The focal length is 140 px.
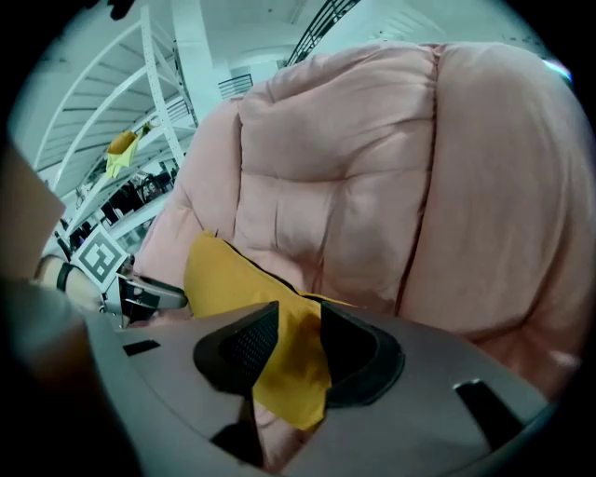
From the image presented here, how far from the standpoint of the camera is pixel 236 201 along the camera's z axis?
0.993 ft

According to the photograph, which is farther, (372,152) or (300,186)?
(300,186)

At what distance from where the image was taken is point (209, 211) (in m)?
0.288

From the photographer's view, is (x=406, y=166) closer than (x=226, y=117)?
Yes

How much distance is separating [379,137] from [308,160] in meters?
0.099

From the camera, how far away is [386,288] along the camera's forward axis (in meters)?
0.133

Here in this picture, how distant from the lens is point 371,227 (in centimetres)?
14.5

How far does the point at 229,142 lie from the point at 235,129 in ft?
0.111

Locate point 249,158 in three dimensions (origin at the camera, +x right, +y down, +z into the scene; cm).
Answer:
(-9.8, -15.9, 25.6)

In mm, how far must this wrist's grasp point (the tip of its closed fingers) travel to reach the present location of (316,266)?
114

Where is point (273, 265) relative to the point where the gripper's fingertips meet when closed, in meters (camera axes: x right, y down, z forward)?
(-0.039, 0.002, 0.159)

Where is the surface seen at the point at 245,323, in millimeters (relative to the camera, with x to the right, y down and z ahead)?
(-28, 46, 66)

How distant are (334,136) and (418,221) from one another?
5.37 inches

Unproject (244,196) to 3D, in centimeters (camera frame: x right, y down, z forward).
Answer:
(-11.2, -8.8, 28.2)

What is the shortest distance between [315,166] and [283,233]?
4.67 inches

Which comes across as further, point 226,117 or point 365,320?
point 226,117

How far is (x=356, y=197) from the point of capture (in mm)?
158

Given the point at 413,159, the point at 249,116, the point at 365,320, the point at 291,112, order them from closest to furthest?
1. the point at 365,320
2. the point at 413,159
3. the point at 291,112
4. the point at 249,116

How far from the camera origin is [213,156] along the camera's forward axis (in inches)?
10.42

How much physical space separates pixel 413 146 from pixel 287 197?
189 mm

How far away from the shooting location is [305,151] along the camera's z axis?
0.182 meters

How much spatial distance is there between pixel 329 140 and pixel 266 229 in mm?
179

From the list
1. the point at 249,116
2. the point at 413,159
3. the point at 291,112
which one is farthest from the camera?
the point at 249,116

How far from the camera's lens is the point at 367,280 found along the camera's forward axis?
0.146 m

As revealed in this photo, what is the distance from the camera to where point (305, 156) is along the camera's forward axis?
0.612 feet

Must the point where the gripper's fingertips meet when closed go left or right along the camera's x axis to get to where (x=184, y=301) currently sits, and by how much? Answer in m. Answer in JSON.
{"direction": "left", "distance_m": 0.183}

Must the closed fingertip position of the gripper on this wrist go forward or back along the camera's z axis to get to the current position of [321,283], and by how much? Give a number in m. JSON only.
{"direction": "forward", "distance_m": 0.094}
